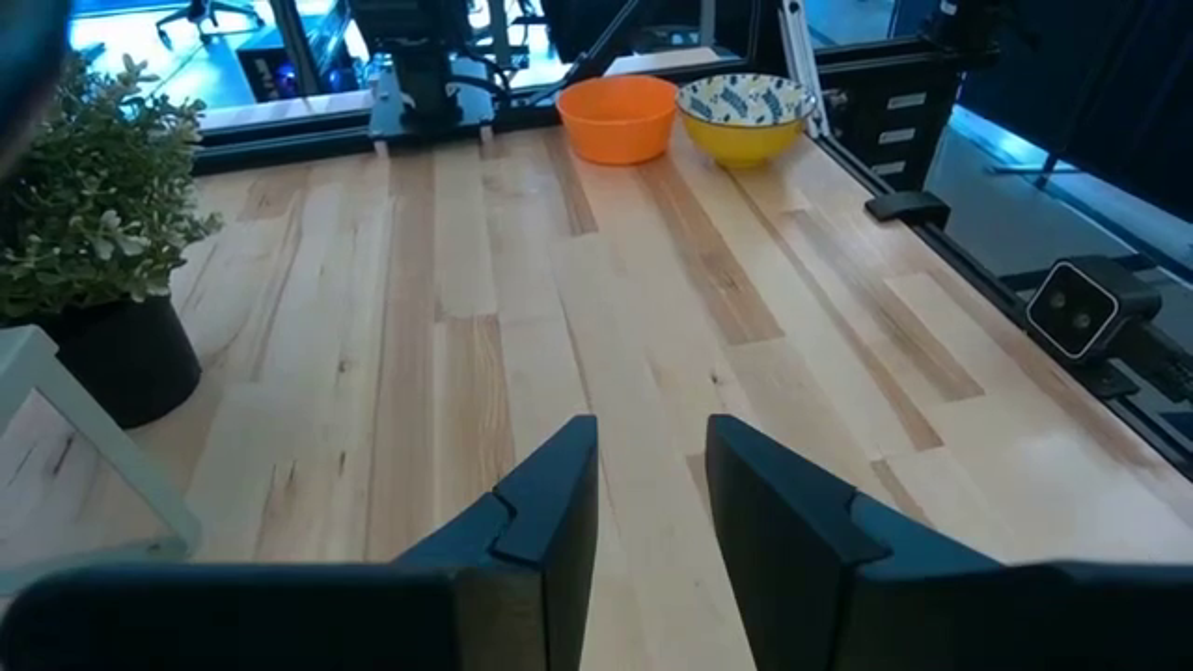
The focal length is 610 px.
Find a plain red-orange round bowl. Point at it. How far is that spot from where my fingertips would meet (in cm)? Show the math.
Where the fingertips would meet: pixel (656, 446), depth ≈ 11.0 cm
Plain red-orange round bowl: pixel (619, 99), depth ≈ 61.9 cm
Forward = object depth - fingertip depth = 61.9 - 11.0 = 50.9 cm
Right of the fingertips ≈ 0.9 cm
Down from the fingertips ≈ -26.7 cm
Straight-line distance = √(forward² + right² + down²) = √(50.9² + 0.9² + (-26.7)²) = 57.5 cm
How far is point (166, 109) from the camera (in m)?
0.303
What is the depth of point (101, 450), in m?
0.235
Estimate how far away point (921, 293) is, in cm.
40.6
